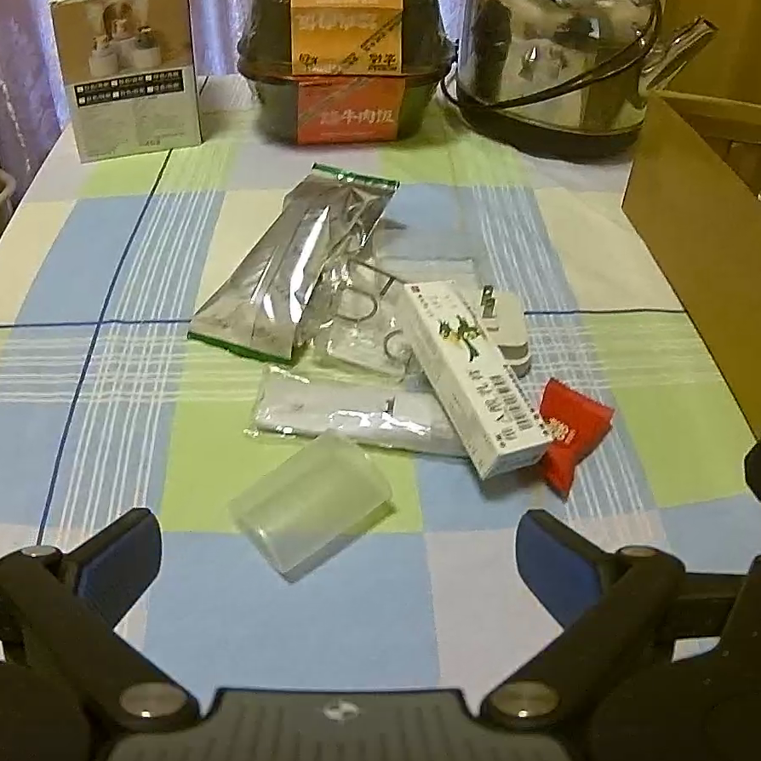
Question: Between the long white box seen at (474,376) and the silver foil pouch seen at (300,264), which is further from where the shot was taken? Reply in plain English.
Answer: Between the silver foil pouch seen at (300,264) and the long white box seen at (474,376), the more distant from the lens is the silver foil pouch.

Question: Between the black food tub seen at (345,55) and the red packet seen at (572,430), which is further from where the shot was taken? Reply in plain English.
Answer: Between the red packet seen at (572,430) and the black food tub seen at (345,55), the more distant from the lens is the black food tub.

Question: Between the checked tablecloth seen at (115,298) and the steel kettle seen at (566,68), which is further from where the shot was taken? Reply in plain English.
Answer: Between the steel kettle seen at (566,68) and the checked tablecloth seen at (115,298), the more distant from the lens is the steel kettle.

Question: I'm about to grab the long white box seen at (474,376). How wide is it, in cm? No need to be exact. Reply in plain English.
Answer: From the image, the width of the long white box seen at (474,376) is estimated at 5 cm.

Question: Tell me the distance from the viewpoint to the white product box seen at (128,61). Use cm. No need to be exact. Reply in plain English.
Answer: Measured from the camera, the white product box seen at (128,61) is 54 cm away.

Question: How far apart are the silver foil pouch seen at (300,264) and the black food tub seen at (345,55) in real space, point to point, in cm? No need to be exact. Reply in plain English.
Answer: Straight-line distance, the silver foil pouch seen at (300,264) to the black food tub seen at (345,55): 24 cm.

